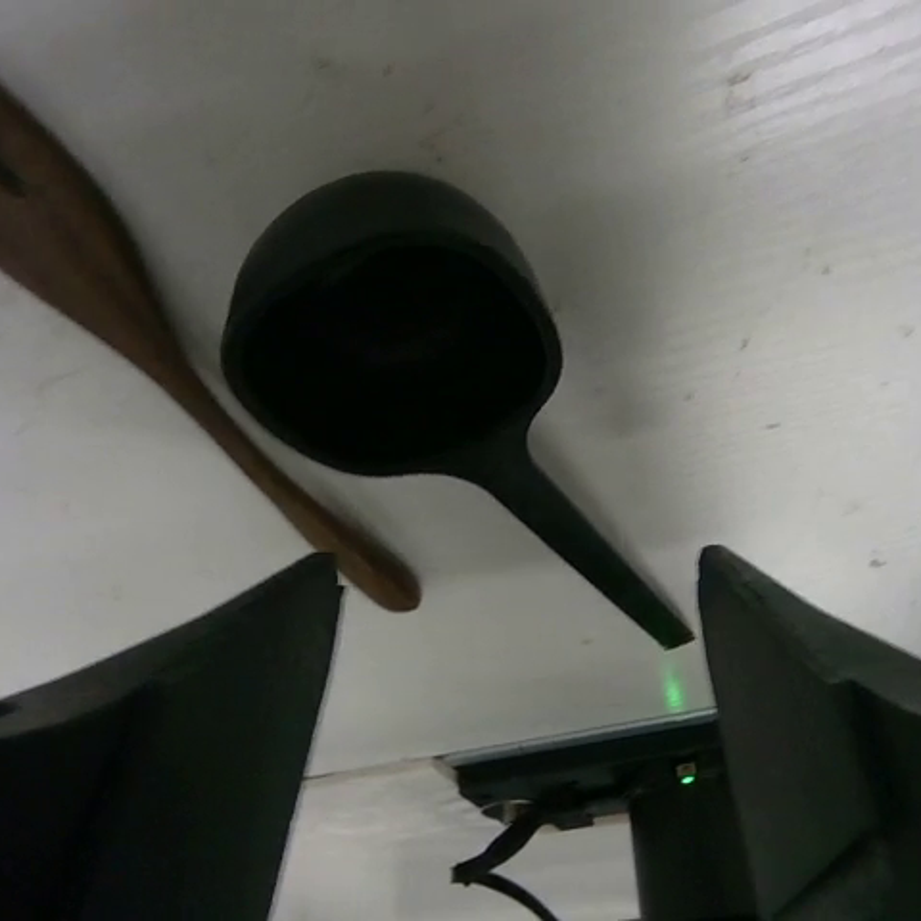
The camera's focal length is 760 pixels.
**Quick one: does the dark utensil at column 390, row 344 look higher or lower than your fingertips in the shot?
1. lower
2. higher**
2

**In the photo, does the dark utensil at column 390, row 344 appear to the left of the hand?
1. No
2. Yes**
2

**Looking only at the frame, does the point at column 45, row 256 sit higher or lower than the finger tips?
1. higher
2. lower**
1

